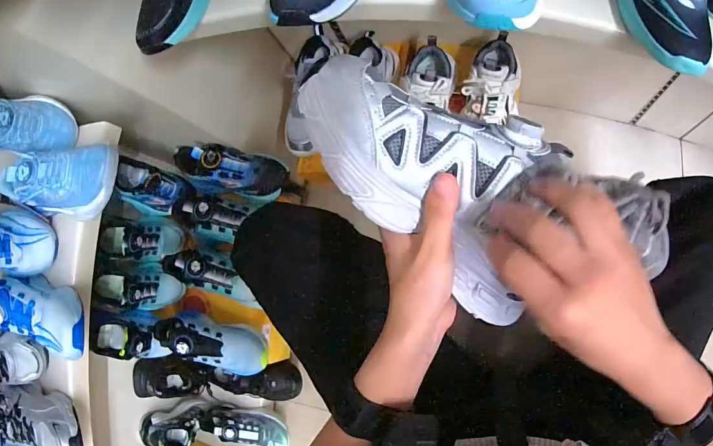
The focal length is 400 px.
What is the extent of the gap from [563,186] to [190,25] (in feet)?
1.52

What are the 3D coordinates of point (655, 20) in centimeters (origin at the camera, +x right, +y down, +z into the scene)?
(26.3, -20.6, 25.3)

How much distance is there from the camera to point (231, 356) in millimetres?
697

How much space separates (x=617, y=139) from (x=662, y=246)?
821 mm

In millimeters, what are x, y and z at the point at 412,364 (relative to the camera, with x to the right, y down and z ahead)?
(39, 99, 263)

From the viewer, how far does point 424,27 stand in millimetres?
740

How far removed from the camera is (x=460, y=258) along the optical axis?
0.887ft

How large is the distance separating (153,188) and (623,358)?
0.80 m

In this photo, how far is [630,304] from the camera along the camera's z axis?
0.17 meters

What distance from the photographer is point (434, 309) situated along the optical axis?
26.1 cm

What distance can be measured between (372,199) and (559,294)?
128mm

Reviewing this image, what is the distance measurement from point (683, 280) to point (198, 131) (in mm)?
800

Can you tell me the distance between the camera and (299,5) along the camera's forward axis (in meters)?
0.34

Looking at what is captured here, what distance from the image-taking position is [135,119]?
2.112ft

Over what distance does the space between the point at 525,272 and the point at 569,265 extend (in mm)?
24

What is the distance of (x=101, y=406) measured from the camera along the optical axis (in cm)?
65.5

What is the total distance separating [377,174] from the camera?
249mm

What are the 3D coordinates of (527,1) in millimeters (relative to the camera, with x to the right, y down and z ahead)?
(141, -203, 288)
